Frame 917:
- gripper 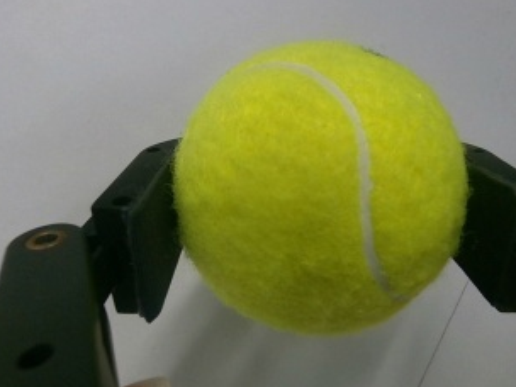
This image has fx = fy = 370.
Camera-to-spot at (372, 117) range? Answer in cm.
Approximately 7.2 cm.
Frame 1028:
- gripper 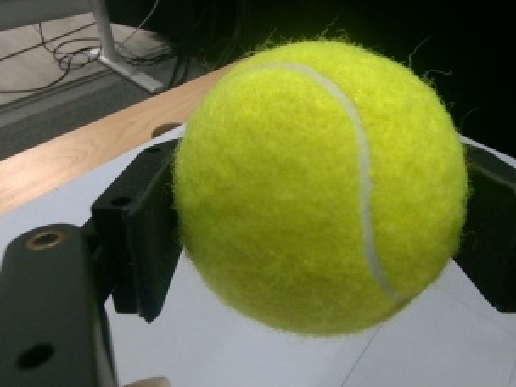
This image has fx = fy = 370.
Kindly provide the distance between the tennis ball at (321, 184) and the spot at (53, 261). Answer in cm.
Approximately 5.2 cm.
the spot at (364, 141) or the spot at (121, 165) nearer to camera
The spot at (364, 141).
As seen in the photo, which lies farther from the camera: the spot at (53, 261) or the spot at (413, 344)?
The spot at (413, 344).
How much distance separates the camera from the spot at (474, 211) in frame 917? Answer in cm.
Approximately 8.9 cm.
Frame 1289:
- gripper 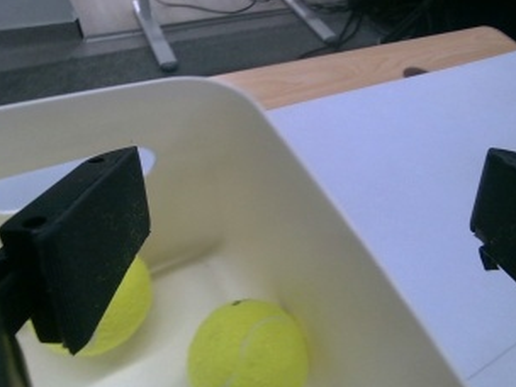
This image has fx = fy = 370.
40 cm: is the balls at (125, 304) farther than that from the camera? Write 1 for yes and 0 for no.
0
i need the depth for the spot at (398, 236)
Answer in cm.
Approximately 30.7 cm.
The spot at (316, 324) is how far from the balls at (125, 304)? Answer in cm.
Approximately 10.8 cm.
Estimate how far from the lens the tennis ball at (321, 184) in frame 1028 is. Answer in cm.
Approximately 7.1 cm.
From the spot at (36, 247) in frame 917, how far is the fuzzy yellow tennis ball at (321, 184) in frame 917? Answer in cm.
Approximately 5.7 cm.
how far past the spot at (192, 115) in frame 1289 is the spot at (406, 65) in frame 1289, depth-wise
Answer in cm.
Approximately 32.6 cm.
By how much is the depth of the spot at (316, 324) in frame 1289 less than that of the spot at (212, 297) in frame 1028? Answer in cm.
9.8 cm.
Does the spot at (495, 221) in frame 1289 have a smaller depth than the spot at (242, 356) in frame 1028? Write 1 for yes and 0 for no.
1
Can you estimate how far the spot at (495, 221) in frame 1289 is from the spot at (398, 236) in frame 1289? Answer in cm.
Approximately 23.7 cm.
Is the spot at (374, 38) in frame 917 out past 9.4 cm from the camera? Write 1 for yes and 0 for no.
1
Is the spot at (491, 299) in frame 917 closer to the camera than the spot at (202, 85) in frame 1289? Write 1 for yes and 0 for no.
1
